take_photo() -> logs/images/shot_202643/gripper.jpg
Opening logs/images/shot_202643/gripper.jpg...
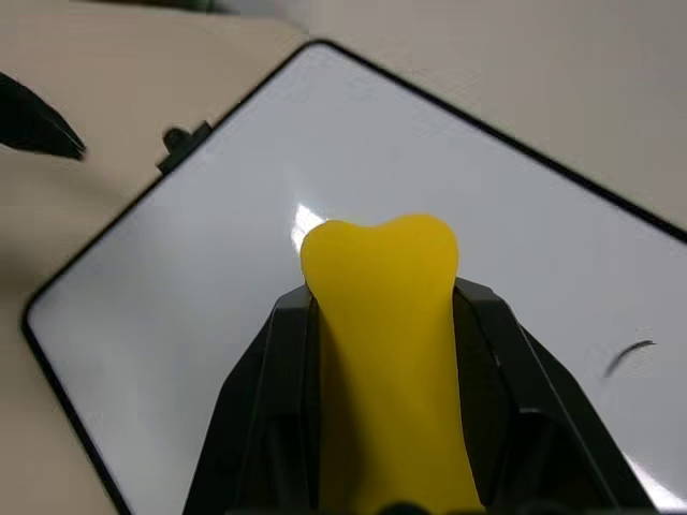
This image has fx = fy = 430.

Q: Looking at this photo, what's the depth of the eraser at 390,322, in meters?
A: 0.09 metres
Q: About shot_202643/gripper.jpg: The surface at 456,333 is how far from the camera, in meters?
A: 0.08 metres
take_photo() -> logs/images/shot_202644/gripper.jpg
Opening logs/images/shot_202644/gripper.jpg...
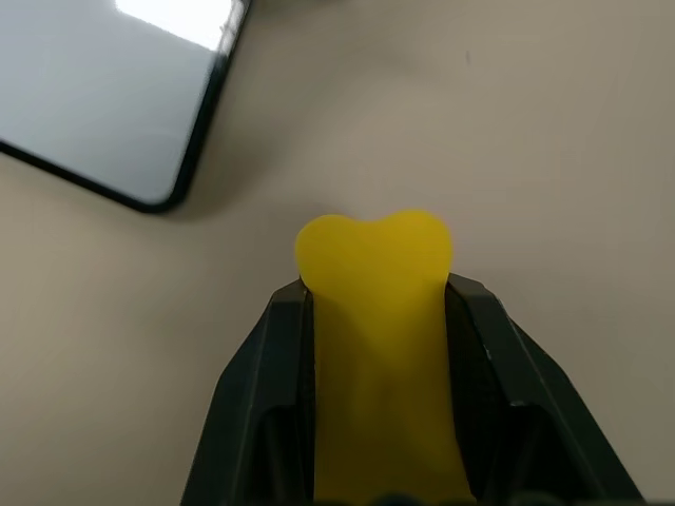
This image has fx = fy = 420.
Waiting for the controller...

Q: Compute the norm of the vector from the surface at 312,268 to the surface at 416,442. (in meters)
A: 0.04 metres
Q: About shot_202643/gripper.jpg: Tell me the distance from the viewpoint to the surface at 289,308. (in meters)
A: 0.08 metres
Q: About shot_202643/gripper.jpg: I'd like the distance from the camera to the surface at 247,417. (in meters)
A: 0.06 metres
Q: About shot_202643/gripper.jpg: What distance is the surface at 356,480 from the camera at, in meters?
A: 0.08 metres
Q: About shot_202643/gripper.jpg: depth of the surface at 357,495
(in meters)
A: 0.08 metres
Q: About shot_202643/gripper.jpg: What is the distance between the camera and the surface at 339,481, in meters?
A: 0.08 metres
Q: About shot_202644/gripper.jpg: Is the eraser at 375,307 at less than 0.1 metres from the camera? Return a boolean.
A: true
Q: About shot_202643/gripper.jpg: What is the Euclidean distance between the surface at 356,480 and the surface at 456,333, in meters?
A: 0.03 metres
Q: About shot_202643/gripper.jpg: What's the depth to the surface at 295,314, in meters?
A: 0.08 metres
